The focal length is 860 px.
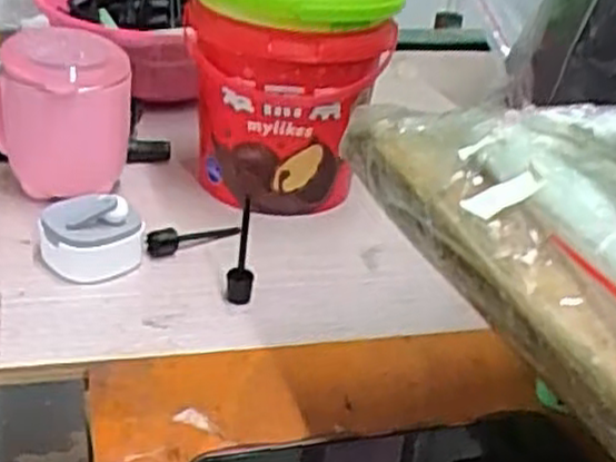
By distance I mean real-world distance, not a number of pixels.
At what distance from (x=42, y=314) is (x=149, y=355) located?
0.064 metres

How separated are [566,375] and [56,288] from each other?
31.5cm

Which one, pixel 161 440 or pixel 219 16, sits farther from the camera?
pixel 219 16

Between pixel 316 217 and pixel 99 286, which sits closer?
pixel 99 286

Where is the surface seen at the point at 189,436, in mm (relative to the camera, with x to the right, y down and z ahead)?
(-51, 89, 374)

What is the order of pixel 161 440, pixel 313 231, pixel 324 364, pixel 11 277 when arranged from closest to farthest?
pixel 161 440
pixel 324 364
pixel 11 277
pixel 313 231

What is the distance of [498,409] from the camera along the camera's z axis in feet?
1.305

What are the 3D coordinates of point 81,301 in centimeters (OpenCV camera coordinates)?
(-12.1, 3.7, 45.7)

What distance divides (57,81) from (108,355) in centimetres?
17.3

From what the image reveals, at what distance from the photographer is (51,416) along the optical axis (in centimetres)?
134.0

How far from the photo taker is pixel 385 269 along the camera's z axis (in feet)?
1.712

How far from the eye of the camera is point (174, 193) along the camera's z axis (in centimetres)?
58.3

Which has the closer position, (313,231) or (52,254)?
(52,254)

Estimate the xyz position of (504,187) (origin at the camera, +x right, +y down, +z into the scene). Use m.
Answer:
(0.065, -0.014, 0.287)

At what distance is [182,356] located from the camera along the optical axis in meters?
0.427

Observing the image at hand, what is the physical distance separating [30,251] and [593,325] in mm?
356

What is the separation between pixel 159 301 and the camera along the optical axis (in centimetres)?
46.6

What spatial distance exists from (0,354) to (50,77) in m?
0.172

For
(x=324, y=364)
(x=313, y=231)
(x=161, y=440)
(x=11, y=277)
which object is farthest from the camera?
(x=313, y=231)

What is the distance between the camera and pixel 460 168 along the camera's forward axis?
0.303 metres

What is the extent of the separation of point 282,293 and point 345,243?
0.068 metres

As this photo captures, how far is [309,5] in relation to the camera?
485mm

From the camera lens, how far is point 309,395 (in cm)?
40.4
